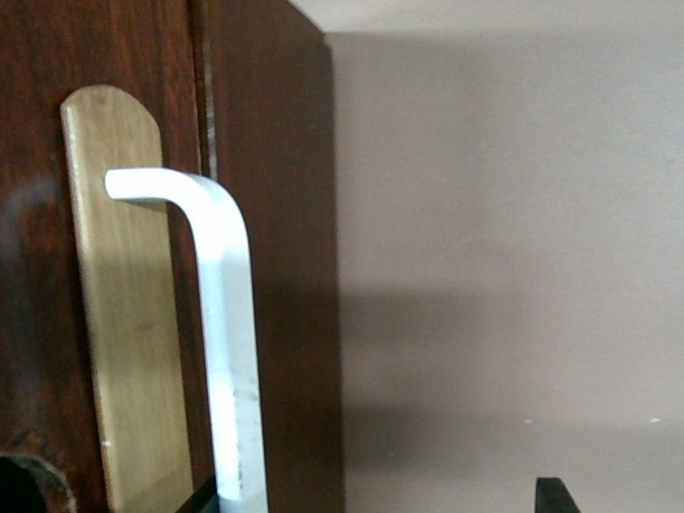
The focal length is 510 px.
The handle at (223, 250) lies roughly 9.6 cm from the fingertips.
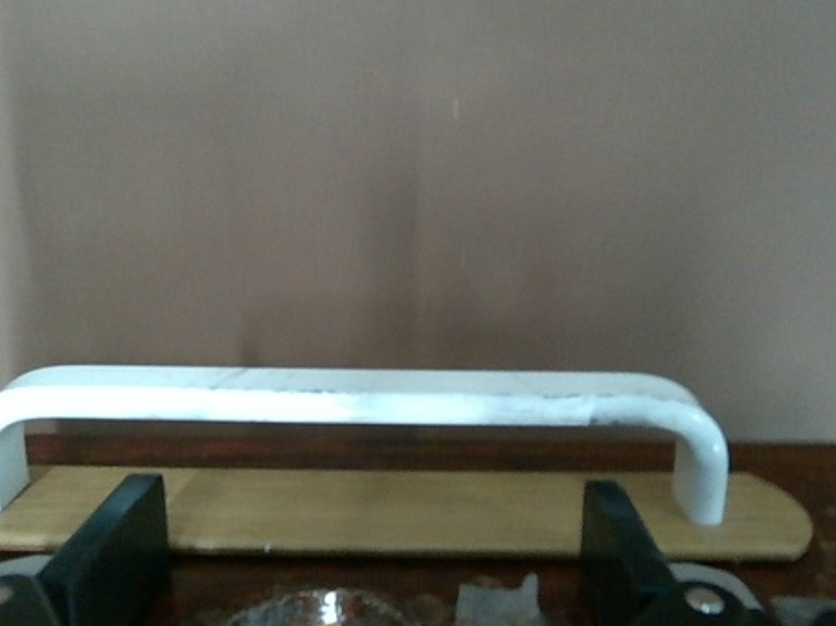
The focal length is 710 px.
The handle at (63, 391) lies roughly 8.3 cm from the fingertips.
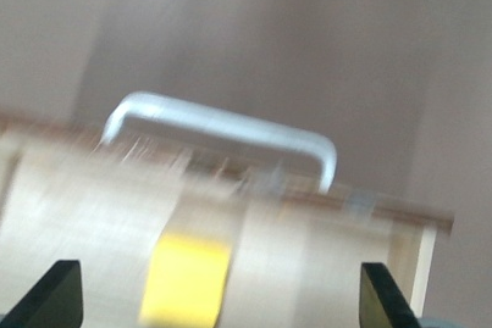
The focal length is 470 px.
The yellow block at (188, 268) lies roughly 17.4 cm from the fingertips.
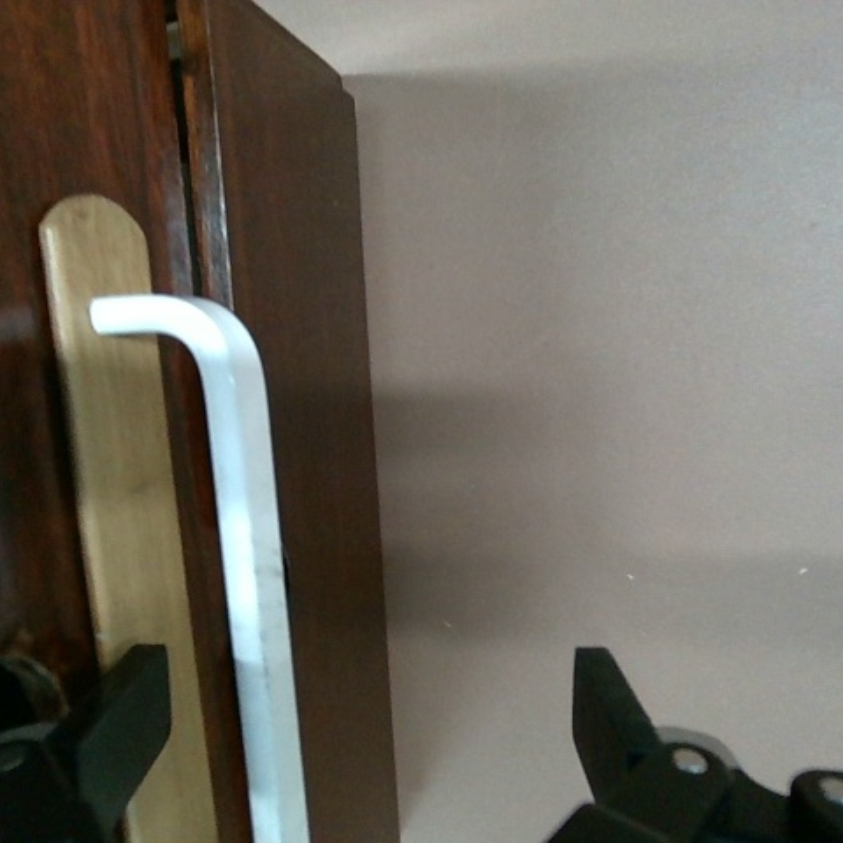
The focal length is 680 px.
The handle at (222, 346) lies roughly 8.8 cm from the fingertips.
